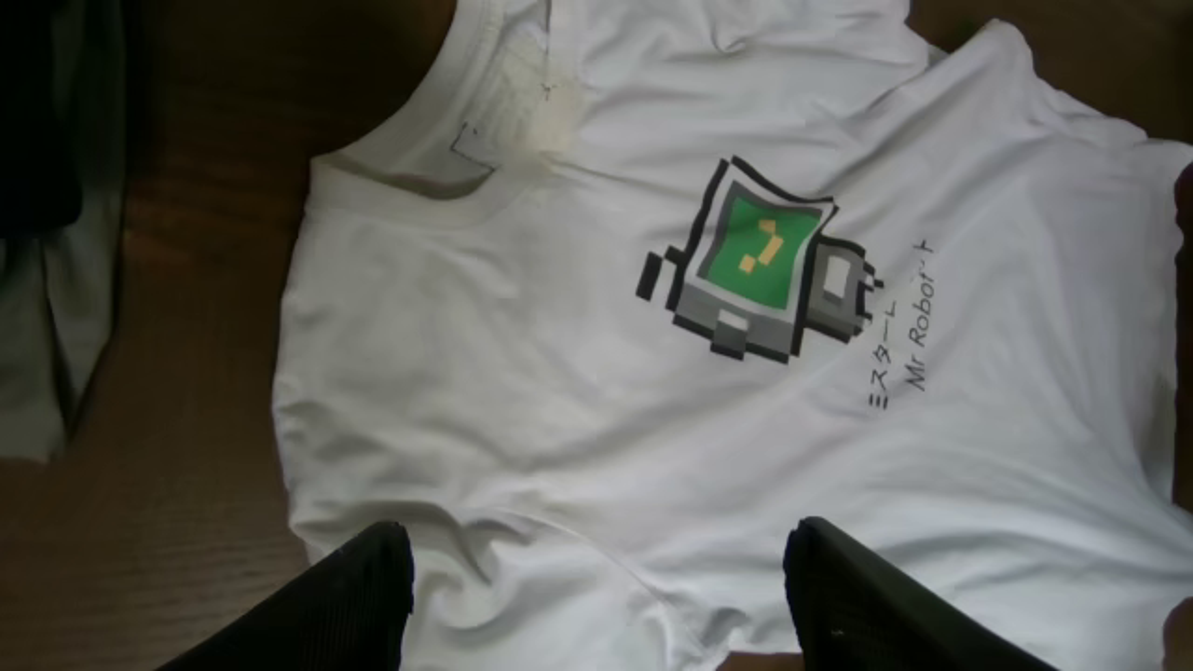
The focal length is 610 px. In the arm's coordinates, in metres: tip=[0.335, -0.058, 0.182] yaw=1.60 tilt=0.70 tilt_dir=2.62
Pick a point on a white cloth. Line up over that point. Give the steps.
White cloth: at (925, 254)
Spot straight below the gripper: (425, 460)
Offset right in the image: about 0.313 m
Offset up in the image: about 0.128 m
Image right, in the arm's axes = (cos(yaw), sin(yaw)) = (cos(1.60), sin(1.60)) = (-0.029, 1.000)
Image up, in the arm's axes = (-sin(yaw), cos(yaw)) = (-1.000, -0.029)
Move = offset right * image right + offset up * image up = 0.313 * (-0.029, 1.000) + 0.128 * (-1.000, -0.029) = (-0.137, 0.309) m
New position = tip + move = (0.335, -0.058) + (-0.137, 0.309) = (0.198, 0.251) m
Length of the move = sqrt((-0.137)^2 + 0.309^2) = 0.338 m
Lined up before moving (within 0.02 m)? 0.338 >= 0.02, so no
